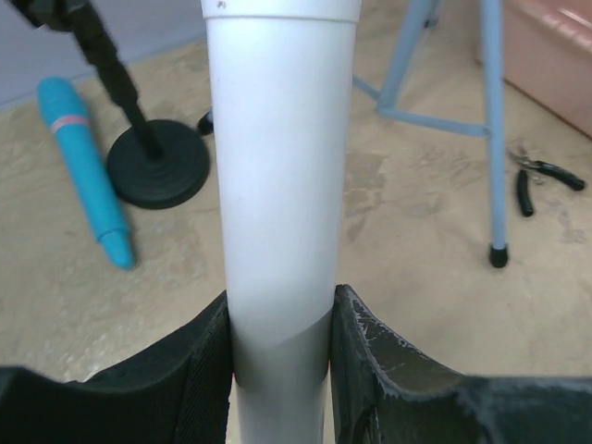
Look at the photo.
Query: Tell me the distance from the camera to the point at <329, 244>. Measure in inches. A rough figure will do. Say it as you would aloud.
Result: four inches
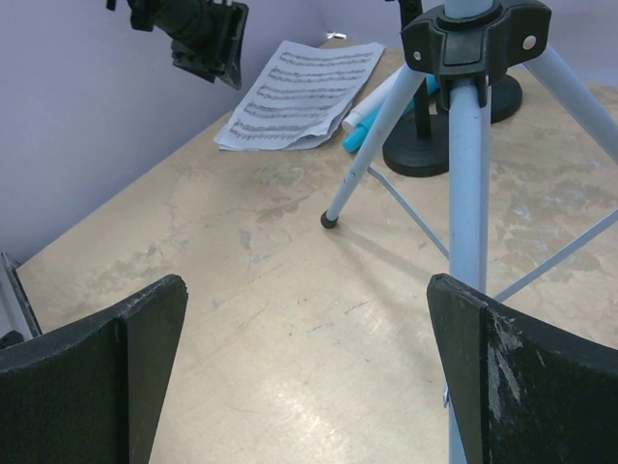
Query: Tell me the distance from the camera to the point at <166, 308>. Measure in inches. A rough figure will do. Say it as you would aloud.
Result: five inches
